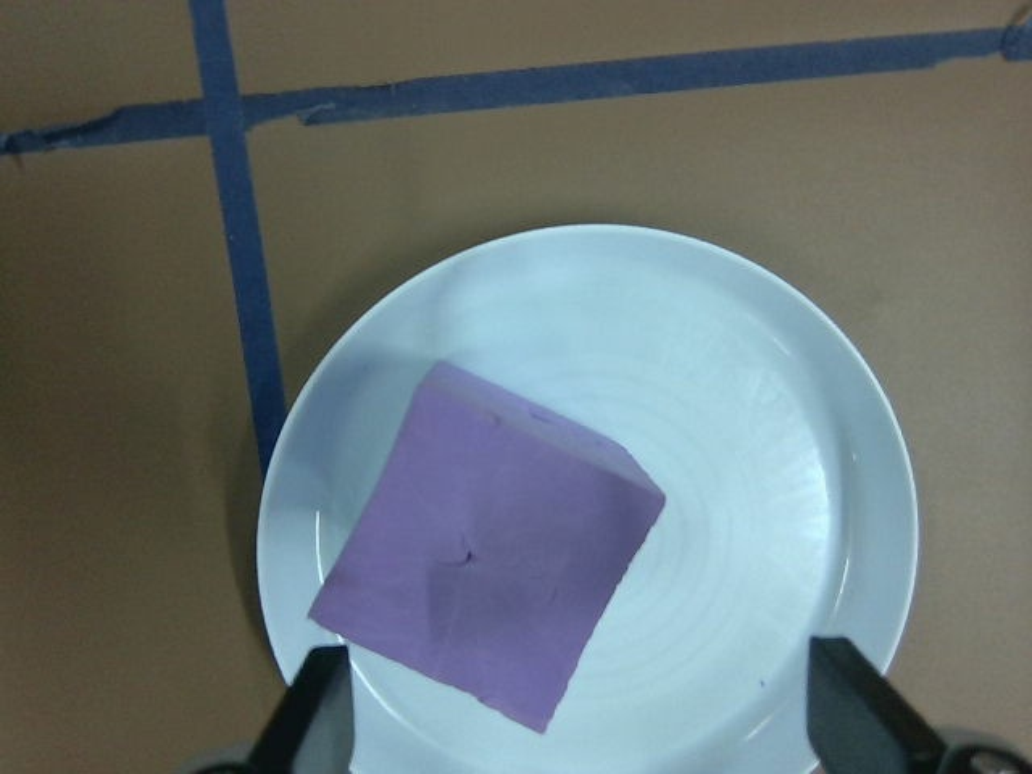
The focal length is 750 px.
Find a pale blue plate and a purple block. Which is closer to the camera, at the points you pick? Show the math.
Pale blue plate: pixel (760, 403), depth ≈ 25.0 cm
Purple block: pixel (484, 566), depth ≈ 19.8 cm
Compare the depths: 19.8 < 25.0
Closer: purple block
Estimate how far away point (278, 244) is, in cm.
24.9
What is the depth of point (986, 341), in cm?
26.2
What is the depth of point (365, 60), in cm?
24.1
